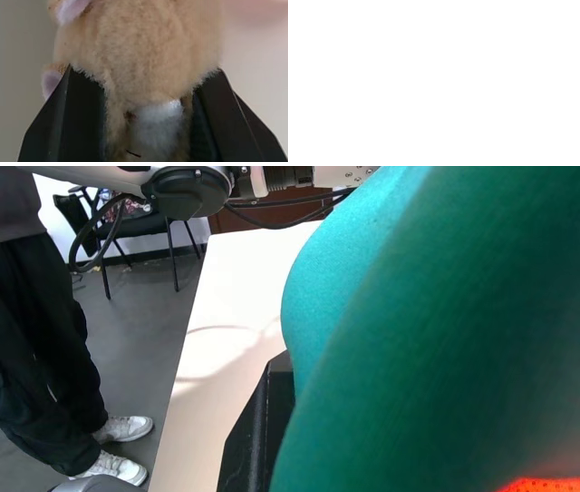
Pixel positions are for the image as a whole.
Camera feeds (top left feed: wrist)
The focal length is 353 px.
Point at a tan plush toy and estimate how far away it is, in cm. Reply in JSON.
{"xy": [134, 35], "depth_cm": 7.0}
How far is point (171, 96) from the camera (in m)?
0.071
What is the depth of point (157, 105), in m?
0.071
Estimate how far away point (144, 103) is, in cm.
7.1
